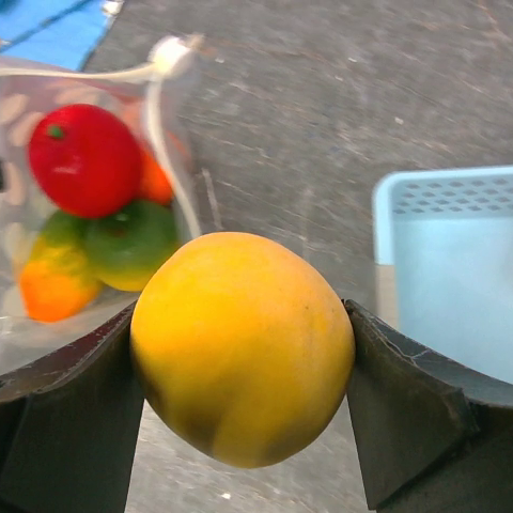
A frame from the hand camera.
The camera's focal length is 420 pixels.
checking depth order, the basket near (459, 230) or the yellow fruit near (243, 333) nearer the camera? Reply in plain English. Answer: In the depth comparison of the basket near (459, 230) and the yellow fruit near (243, 333), the closer one is the yellow fruit.
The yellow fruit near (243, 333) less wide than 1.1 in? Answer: no
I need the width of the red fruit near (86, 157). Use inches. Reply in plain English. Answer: The true width of the red fruit near (86, 157) is 2.8 in.
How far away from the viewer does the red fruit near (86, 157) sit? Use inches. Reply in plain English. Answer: Measured from the camera, the red fruit near (86, 157) is 10.7 in away.
